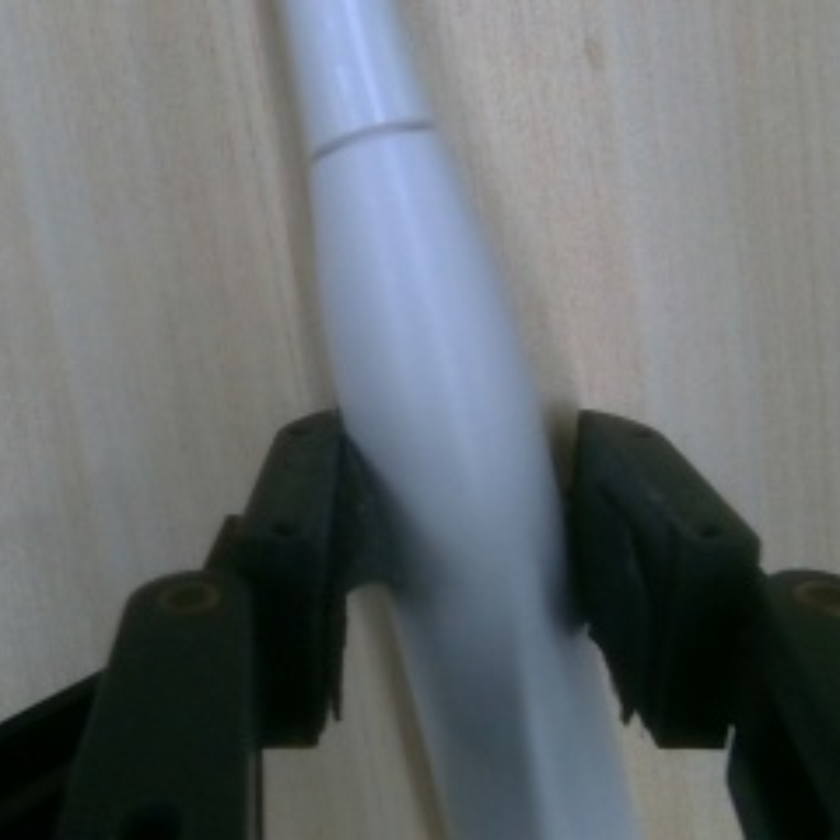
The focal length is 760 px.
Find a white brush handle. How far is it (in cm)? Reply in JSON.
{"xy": [435, 393], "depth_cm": 8.4}
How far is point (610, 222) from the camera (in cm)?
11.1
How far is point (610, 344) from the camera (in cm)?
11.4
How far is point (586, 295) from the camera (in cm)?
11.3
